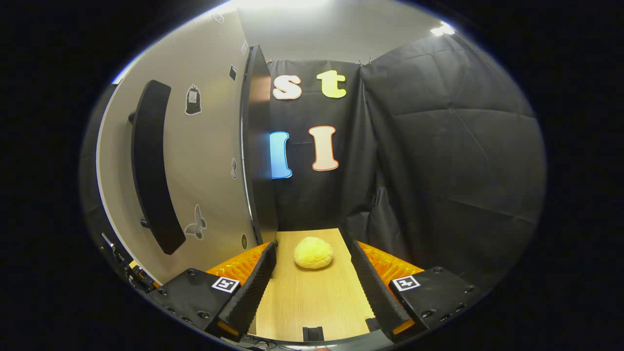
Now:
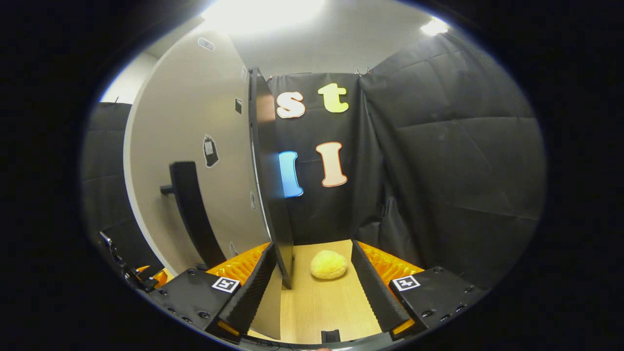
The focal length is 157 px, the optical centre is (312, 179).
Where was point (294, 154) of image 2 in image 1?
[286, 135]
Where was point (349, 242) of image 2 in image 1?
[336, 230]
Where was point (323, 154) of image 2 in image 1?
[316, 137]
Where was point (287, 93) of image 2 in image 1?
[285, 76]
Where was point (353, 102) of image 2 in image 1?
[351, 90]
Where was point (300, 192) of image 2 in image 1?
[289, 174]
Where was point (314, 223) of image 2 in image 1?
[301, 208]
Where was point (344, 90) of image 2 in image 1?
[343, 78]
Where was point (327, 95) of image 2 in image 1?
[325, 80]
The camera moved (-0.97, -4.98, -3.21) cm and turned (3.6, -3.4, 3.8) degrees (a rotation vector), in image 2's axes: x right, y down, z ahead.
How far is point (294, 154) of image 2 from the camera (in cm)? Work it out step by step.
Same point in image 1: (286, 135)
Lens distortion: too large to triangulate
Estimated depth: about 90.3 cm
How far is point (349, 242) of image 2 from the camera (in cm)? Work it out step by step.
Same point in image 1: (336, 230)
Lens distortion: too large to triangulate
Estimated depth: about 83.6 cm
